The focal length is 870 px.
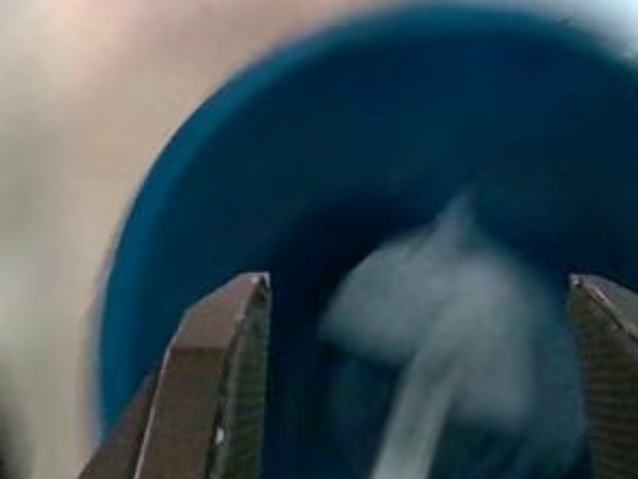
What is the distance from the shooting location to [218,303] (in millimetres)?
98

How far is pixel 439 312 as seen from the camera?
1.767ft

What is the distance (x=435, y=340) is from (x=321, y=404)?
0.080 metres

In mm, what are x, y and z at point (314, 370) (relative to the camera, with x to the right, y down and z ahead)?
(-3, 81, 546)

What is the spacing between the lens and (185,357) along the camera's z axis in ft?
0.284

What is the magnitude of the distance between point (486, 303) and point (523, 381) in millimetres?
51

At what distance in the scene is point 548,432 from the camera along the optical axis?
0.524 m

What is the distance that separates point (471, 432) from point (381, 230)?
0.446 feet

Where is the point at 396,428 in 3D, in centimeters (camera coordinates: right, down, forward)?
(4.6, 11.3, 52.7)

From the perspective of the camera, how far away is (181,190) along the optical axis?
0.334 meters

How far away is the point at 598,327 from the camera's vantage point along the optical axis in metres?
0.099

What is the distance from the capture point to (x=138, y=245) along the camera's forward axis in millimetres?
325

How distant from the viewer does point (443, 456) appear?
1.752 ft

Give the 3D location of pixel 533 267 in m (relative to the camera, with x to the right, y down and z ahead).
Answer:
(0.127, 0.017, 0.514)

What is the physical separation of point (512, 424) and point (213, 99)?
0.991 ft

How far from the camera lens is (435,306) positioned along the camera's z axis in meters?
0.539
